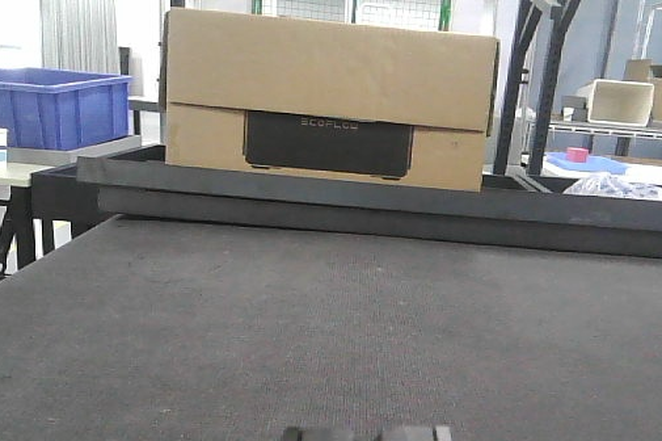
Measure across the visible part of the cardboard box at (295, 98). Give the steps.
Physical size ≈ 45.8 cm
Edges: (166, 87), (492, 116)
Size in the image = √((492 - 166)² + (116 - 87)²) = 327 px
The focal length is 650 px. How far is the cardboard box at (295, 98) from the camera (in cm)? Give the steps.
Distance = focal length · physical size / size in the image = 650 · 45.8 / 327 = 91.0 cm
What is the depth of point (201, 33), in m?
0.876
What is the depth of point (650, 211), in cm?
91.7
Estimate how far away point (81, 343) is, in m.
0.538
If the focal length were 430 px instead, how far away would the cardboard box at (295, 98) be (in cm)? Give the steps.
Distance = focal length · physical size / size in the image = 430 · 45.8 / 327 = 60.2 cm
